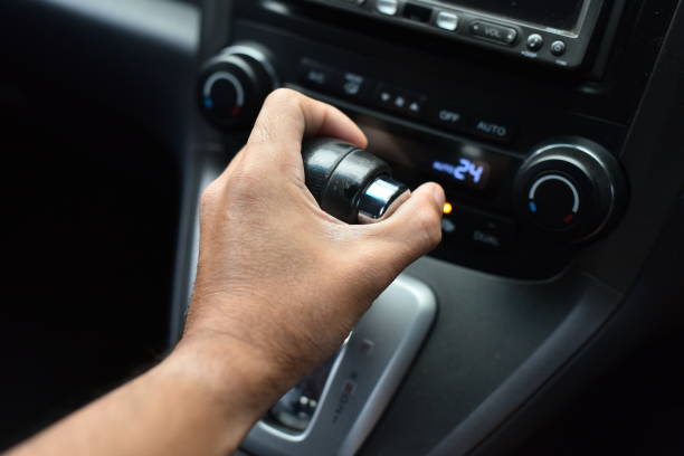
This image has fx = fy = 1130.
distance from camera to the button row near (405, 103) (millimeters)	567
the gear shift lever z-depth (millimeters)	484
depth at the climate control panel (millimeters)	565
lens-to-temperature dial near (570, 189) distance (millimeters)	521
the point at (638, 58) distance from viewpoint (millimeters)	512
